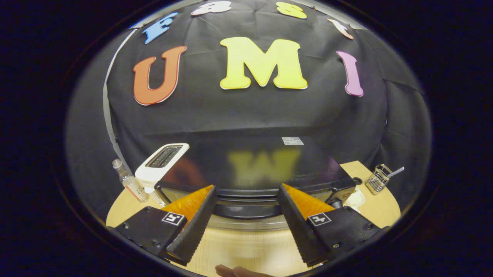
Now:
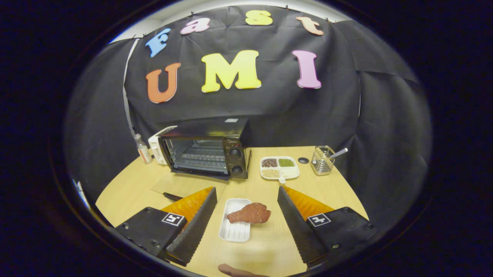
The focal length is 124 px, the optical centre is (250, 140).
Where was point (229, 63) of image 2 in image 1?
[263, 51]
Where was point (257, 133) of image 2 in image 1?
hidden
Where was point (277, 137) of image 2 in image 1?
hidden
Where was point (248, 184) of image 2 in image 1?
hidden
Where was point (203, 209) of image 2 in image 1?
on the gripper
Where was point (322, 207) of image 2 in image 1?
on the gripper
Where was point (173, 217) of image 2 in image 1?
on the gripper
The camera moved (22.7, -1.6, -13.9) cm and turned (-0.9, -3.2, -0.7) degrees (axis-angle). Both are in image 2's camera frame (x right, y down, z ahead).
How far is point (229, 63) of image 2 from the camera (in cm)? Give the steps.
In image 1: (263, 51)
Lens distortion: too large to triangulate
Estimated depth ≈ 60.2 cm
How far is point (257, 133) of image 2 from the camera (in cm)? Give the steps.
In image 1: hidden, so can't triangulate
Estimated depth ≈ 76.5 cm
